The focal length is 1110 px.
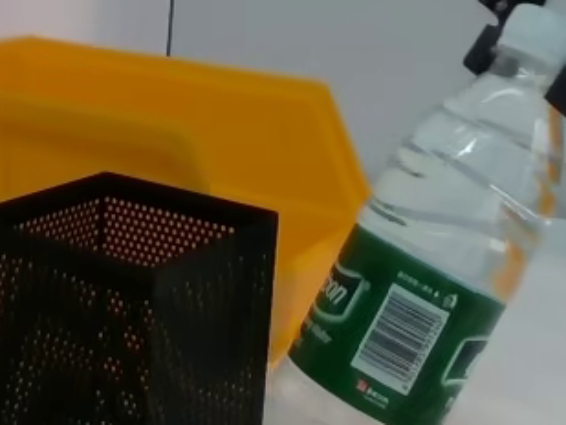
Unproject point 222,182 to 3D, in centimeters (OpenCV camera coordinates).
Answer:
(-3.0, -1.5, 55.1)

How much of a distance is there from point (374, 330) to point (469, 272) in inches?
1.43

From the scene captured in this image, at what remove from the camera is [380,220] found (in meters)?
0.366

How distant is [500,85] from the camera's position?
36.6cm

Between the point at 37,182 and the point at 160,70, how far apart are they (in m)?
0.127

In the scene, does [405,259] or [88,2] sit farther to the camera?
[88,2]

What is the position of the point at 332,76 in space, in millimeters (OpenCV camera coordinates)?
(37, -101, 824)

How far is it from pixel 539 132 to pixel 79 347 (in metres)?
0.159

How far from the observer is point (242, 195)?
1.797 ft

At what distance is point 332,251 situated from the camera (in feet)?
1.600

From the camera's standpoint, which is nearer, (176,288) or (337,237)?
(176,288)

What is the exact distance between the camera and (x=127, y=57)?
1.834 feet

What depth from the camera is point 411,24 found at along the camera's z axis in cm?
79.4

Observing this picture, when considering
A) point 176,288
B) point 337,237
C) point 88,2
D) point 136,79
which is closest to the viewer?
point 176,288

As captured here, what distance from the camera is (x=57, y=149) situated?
17.13 inches

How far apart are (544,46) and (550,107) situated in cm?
2.0

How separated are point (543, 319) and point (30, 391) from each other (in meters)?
0.338

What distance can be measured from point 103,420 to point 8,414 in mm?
36

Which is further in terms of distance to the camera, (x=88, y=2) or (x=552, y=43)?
(x=88, y=2)

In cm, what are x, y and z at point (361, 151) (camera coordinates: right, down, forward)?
(5.8, -4.6, 83.0)

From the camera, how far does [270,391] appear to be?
0.394 m

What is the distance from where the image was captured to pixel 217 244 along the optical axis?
1.062 feet

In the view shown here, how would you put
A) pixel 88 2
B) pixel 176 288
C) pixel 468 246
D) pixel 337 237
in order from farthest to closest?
pixel 88 2 → pixel 337 237 → pixel 468 246 → pixel 176 288
